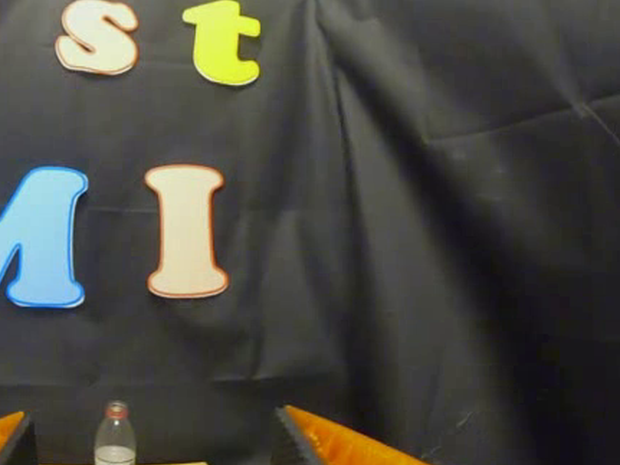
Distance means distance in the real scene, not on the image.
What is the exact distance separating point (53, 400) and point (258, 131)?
2.573 ft

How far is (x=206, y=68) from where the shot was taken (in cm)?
100.0

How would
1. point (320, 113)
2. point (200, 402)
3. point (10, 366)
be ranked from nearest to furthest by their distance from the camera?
point (10, 366) < point (200, 402) < point (320, 113)

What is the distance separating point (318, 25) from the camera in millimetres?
1177

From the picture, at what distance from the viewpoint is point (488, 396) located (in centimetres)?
72.3

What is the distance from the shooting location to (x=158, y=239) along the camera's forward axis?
0.868m

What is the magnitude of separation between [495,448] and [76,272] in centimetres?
84.7

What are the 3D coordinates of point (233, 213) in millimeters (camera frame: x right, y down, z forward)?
(-161, -45, 968)

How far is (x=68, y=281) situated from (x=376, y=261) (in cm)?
60.1

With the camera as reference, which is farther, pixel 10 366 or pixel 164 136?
pixel 164 136

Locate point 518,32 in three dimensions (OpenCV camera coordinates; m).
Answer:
(0.401, -0.374, 0.690)

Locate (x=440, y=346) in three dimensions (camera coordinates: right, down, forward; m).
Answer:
(0.255, 0.230, 0.818)

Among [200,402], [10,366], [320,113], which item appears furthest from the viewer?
[320,113]

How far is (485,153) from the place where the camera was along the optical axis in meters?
0.775

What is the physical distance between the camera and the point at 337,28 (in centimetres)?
112.5

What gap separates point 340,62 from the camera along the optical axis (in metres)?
1.114

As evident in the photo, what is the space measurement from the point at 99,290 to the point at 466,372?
697 mm

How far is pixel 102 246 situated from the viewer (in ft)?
2.633

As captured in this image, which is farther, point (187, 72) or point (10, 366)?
point (187, 72)

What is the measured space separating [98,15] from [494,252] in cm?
100.2

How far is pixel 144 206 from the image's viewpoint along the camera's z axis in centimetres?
86.3

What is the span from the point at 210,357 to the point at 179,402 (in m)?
0.120
